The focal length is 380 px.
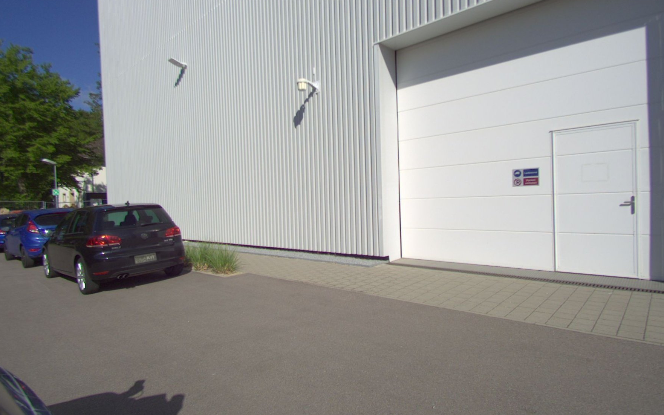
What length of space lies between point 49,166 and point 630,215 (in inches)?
1394

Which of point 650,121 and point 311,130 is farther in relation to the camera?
point 311,130

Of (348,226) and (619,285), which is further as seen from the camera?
(348,226)

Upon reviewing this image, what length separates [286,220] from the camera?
9.57 meters

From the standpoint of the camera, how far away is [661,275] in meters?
5.42

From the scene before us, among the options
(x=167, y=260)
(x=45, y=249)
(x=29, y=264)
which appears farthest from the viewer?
(x=29, y=264)

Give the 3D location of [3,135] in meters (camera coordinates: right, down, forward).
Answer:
(-24.52, -5.25, 27.43)

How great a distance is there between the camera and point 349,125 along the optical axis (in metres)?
8.15

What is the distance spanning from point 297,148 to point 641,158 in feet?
21.3

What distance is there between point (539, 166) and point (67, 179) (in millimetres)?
35556

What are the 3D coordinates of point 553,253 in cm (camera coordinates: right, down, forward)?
(363, 72, 627)

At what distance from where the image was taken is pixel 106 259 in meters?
5.94

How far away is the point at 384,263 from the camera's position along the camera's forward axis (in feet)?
24.9

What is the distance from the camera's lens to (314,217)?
8.92 m

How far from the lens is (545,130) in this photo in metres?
6.25

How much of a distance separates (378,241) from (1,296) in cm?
697

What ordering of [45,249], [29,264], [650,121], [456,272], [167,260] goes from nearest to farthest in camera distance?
[650,121]
[167,260]
[456,272]
[45,249]
[29,264]

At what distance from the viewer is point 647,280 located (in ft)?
18.0

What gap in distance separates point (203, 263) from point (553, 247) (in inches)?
254

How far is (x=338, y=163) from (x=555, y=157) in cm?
411

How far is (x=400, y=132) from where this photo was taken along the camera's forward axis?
8052mm

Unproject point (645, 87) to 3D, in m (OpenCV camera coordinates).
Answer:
(4.45, -1.66, 5.46)

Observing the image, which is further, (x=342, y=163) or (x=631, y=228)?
(x=342, y=163)
